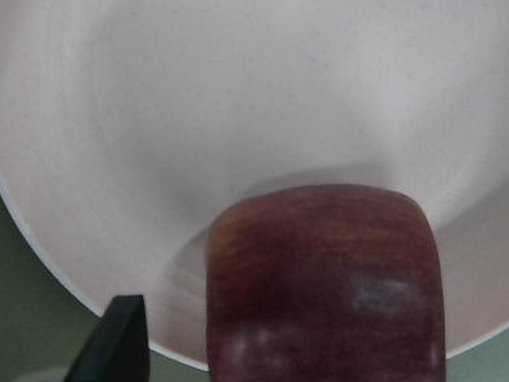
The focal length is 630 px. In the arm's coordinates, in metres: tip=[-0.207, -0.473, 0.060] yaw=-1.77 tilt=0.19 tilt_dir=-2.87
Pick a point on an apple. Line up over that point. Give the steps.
Apple: pixel (323, 331)
Going straight down, the gripper lands at: (332, 313)
Error right in the picture ~ -0.003 m
Error up in the picture ~ 0.000 m
Picture right, in the arm's axes = (cos(yaw), sin(yaw)) = (cos(-1.77), sin(-1.77)) = (-0.198, -0.980)
Picture up, in the arm's axes = (-sin(yaw), cos(yaw)) = (0.980, -0.198)
Move = error right * picture right + error up * picture up = -0.003 * (-0.198, -0.980) + 0.000 * (0.980, -0.198) = (0.001, 0.003) m
Goal = tip + move = (-0.207, -0.473) + (0.001, 0.003) = (-0.206, -0.470) m
Distance to move = sqrt(0.001**2 + 0.003**2) = 0.003 m
Lined up before the move (within 0.02 m)? 0.003 < 0.02, so yes
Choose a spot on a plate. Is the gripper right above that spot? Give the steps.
Plate: pixel (317, 44)
Going straight down, the gripper lands at: (332, 313)
Error right in the picture ~ 0.003 m
Error up in the picture ~ 0.057 m
Picture right, in the arm's axes = (cos(yaw), sin(yaw)) = (cos(-1.77), sin(-1.77)) = (-0.198, -0.980)
Picture up, in the arm's axes = (-sin(yaw), cos(yaw)) = (0.980, -0.198)
Move = error right * picture right + error up * picture up = 0.003 * (-0.198, -0.980) + 0.057 * (0.980, -0.198) = (0.055, -0.014) m
Goal = tip + move = (-0.207, -0.473) + (0.055, -0.014) = (-0.152, -0.487) m
Distance to move = sqrt(0.055**2 + (-0.014)**2) = 0.057 m
Lined up (within 0.02 m)? 0.057 >= 0.02, so no
